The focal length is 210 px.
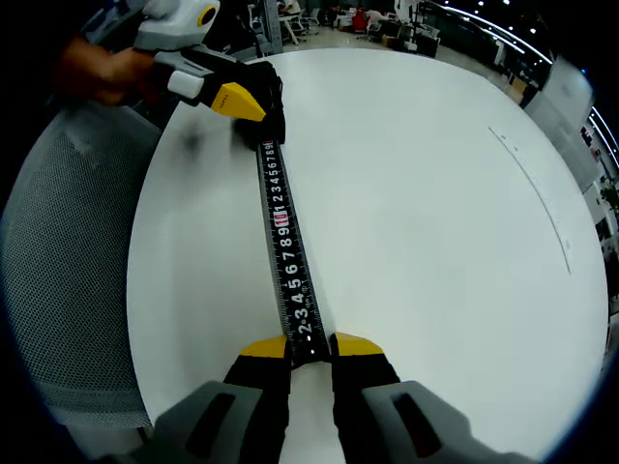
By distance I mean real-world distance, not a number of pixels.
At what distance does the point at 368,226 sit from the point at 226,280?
11.9 cm

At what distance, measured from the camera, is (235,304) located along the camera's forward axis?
139 mm

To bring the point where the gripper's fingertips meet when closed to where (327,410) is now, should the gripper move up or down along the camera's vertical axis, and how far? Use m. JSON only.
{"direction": "down", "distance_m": 0.056}

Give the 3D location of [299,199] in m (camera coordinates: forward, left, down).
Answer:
(0.172, 0.011, -0.034)

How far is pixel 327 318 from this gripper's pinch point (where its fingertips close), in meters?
0.012

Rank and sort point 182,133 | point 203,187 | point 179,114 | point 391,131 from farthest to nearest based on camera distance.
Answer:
point 179,114, point 182,133, point 391,131, point 203,187

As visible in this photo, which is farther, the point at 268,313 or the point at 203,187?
the point at 203,187

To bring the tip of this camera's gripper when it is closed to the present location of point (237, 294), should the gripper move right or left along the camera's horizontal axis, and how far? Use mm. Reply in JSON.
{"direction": "left", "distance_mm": 60}

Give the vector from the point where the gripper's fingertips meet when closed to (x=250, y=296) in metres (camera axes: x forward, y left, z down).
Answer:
(0.015, 0.050, -0.020)

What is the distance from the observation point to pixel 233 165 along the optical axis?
19.6cm

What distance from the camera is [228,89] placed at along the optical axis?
0.422 feet

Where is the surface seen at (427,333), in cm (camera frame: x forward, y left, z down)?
(12.2, -8.5, 6.9)

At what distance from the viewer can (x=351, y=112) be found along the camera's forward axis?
22.6 centimetres

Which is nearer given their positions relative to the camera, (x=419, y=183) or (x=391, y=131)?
(x=419, y=183)

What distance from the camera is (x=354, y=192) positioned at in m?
0.173

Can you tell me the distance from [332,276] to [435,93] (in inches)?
16.18

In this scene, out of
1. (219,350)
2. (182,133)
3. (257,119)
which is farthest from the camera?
(182,133)

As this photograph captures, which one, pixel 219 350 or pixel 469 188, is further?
pixel 469 188

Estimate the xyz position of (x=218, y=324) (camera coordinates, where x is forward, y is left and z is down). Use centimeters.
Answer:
(13.2, 7.1, 6.4)

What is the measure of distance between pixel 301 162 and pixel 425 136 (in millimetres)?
163

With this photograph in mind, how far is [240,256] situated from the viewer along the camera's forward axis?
154 mm

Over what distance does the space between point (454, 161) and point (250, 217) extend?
234 millimetres

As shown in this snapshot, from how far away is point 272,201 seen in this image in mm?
146

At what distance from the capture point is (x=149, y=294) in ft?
0.467

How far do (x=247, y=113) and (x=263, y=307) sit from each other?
163 mm

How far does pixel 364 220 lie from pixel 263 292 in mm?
96

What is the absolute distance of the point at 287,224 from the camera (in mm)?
140
